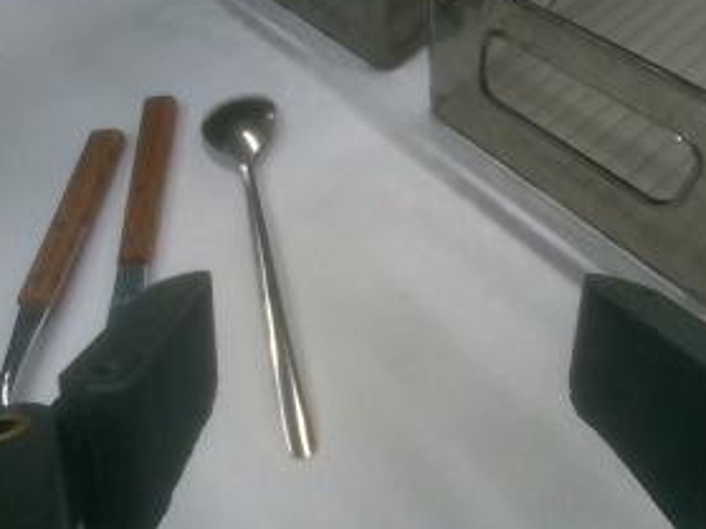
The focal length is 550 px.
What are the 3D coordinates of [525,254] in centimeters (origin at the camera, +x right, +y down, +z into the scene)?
(6.7, -0.4, 21.6)

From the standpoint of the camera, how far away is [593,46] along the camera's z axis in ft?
0.535

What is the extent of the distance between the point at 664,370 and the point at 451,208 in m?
0.158

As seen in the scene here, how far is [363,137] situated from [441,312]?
3.76 inches

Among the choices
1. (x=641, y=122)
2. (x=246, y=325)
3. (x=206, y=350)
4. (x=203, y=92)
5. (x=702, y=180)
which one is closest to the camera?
(x=206, y=350)

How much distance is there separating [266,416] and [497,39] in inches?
6.09

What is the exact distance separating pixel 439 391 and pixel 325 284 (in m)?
0.061

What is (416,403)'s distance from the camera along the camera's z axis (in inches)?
7.48

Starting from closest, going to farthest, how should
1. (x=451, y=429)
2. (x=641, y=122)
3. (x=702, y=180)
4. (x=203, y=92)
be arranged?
(x=702, y=180) < (x=451, y=429) < (x=641, y=122) < (x=203, y=92)

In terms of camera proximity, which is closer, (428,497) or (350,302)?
(428,497)

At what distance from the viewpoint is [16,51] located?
0.321 m

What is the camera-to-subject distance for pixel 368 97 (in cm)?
26.9

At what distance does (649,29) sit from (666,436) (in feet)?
0.842

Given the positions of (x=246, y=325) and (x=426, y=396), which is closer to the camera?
(x=426, y=396)

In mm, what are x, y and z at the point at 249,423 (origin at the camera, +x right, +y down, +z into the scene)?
(-37, 56, 192)

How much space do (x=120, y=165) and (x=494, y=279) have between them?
183 millimetres

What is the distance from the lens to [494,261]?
0.215m

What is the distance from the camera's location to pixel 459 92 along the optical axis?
230mm

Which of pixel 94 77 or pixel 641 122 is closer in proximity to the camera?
pixel 641 122

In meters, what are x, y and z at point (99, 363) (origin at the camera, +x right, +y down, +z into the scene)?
(-0.032, 0.013, 0.069)

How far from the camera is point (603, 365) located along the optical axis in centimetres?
9.0

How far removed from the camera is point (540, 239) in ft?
0.717

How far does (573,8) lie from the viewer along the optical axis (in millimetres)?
283
